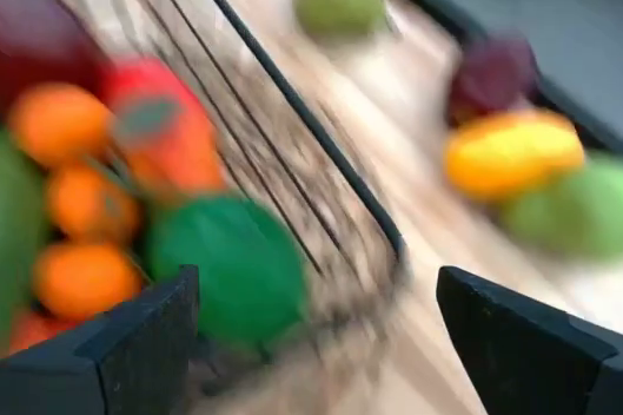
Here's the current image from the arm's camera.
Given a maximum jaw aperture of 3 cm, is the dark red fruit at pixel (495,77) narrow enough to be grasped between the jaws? No
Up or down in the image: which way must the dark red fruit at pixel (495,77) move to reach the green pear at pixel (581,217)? Down
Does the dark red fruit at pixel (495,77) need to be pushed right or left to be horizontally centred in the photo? Left
